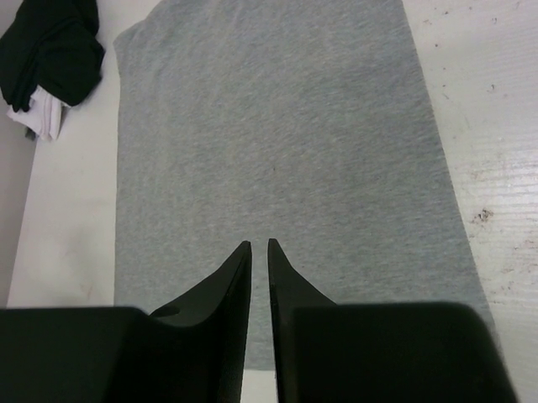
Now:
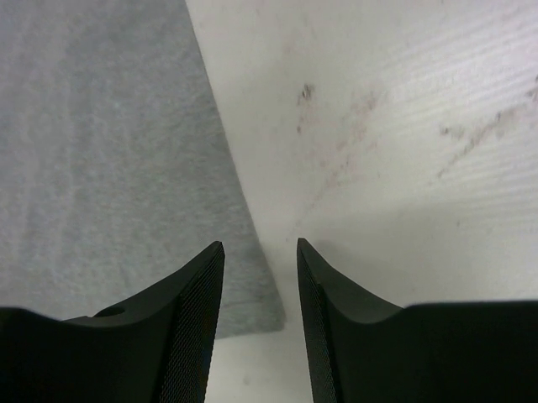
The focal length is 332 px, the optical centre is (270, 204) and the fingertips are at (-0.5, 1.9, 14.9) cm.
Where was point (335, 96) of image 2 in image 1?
[512, 228]
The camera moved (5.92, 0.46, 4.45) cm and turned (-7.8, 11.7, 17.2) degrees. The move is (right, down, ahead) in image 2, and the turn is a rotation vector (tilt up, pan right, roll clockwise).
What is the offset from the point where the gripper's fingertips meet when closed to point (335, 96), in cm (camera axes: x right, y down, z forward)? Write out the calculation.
Match in image 1: (512, 228)
Lens distortion: small
Without the rotation = (512, 228) rotated by (7.8, -11.7, -17.2) degrees = (414, 127)
Disparity in x = 414 - 335 = 79 px
Pixels from centre = 414 - 270 = 144 px
Depth = (focal length · move right - pixels from centre · move ahead) / disparity = (332 · 5.92 - 144 · 4.45) / 79 = (1965.44 - 640.8) / 79 = 1324.64 / 79 = 16.8 cm
Right of the camera = (x - centre x) · depth / focal length = (335 - 270) · 16.8 / 332 = 3.3 cm
Down from the camera = (y - centre y) · depth / focal length = (96 - 204) · 16.8 / 332 = -5.5 cm
From the fingertips = (right, down, depth) - fingertips = (3.3, -5.5, 16.8) - (-0.5, 1.9, 14.9) = (3.8, -7.4, 1.9) cm
Would closing now pinch that exact spot? no
